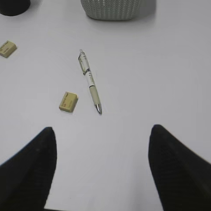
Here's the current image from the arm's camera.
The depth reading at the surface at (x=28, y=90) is 39.4cm.
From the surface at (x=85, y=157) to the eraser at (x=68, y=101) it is 9.9cm.
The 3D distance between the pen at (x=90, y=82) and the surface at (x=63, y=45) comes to 11.4cm.
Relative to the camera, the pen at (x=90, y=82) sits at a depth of 39.3cm.
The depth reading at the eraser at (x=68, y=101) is 37.0cm.
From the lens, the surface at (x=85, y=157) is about 33.7cm away.
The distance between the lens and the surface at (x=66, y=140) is 35.0cm.
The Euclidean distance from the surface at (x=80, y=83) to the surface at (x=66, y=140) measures 11.1cm.
